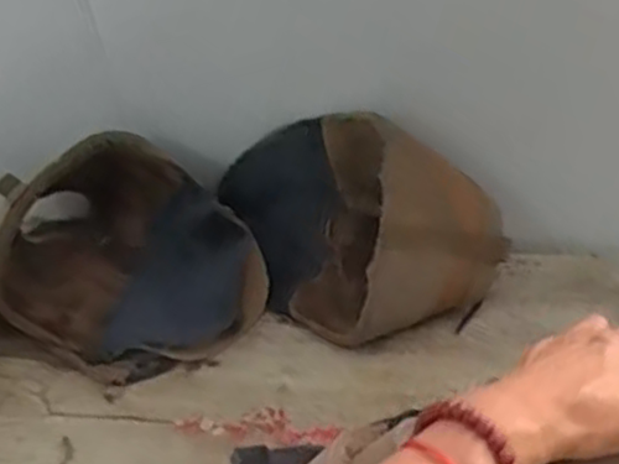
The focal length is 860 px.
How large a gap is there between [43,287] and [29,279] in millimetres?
15

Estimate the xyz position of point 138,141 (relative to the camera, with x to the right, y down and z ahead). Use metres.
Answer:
(-0.146, -0.077, 0.780)

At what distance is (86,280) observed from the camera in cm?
79.7

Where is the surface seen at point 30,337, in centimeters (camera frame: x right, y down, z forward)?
(-22.7, 8.9, 73.1)

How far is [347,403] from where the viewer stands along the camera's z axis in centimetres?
66.2

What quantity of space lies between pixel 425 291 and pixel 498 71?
0.748 feet

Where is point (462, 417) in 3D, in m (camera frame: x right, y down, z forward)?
(0.068, 0.082, 0.366)

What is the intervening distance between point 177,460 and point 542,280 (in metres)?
0.348

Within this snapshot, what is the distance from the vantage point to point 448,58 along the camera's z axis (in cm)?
77.2

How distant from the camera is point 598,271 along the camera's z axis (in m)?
0.743

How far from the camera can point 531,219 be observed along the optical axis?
792mm

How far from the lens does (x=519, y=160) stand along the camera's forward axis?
78.1 centimetres

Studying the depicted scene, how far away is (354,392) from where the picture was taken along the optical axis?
0.669 meters

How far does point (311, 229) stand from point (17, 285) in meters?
0.255

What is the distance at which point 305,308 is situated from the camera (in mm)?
724

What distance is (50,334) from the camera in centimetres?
73.7
